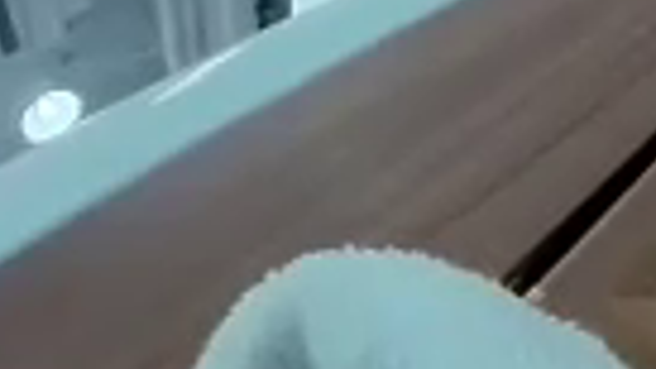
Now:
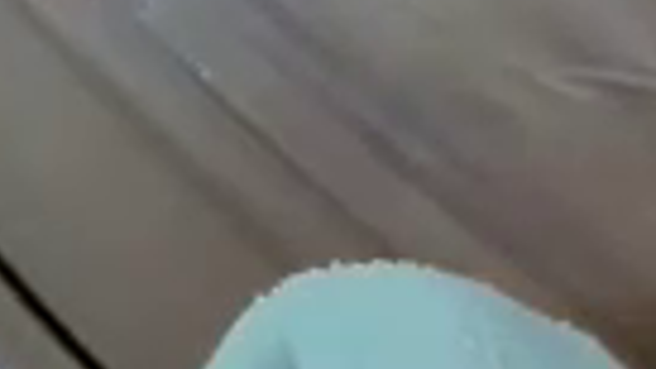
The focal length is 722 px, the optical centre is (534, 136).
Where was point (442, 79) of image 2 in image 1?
out of view
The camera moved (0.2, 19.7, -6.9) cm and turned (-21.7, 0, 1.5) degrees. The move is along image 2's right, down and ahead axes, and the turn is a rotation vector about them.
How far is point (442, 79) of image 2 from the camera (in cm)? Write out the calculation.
Match in image 1: out of view, so can't triangulate
Depth by eye ≈ 15.7 cm
